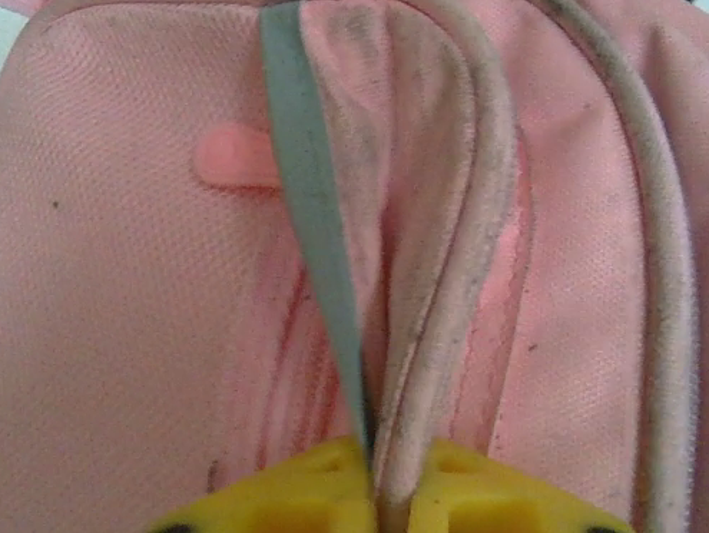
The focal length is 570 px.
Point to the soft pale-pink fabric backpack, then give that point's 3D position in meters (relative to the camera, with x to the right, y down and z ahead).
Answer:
(116, 287), at (-0.054, 0.005, 0.130)

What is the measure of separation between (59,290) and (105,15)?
0.068 meters

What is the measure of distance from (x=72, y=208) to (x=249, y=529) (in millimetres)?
98

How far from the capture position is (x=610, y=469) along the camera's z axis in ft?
0.316

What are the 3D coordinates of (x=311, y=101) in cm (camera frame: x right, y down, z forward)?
(-0.9, -3.4, 11.5)

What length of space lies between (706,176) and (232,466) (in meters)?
0.112

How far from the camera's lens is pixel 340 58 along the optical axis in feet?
0.389

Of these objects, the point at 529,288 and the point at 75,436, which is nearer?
the point at 529,288

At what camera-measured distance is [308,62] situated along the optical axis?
0.117m

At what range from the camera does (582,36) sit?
0.116 m

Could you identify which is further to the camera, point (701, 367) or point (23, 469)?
point (23, 469)

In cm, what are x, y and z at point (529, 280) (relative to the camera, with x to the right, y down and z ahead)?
(3.2, 0.3, 10.4)

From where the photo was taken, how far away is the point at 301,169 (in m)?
0.114

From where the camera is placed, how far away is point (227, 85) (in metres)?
0.130

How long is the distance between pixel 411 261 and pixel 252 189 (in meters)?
0.047

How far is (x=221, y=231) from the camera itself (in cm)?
12.6

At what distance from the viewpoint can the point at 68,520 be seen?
123 millimetres
